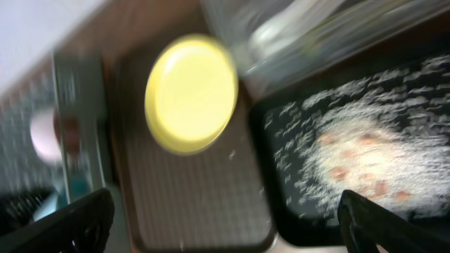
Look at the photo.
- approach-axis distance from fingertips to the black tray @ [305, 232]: 13.8 cm
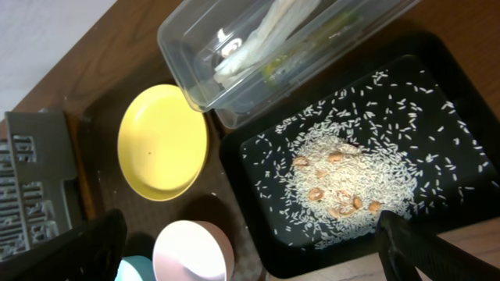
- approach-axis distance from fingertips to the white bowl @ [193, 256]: 19.9 cm
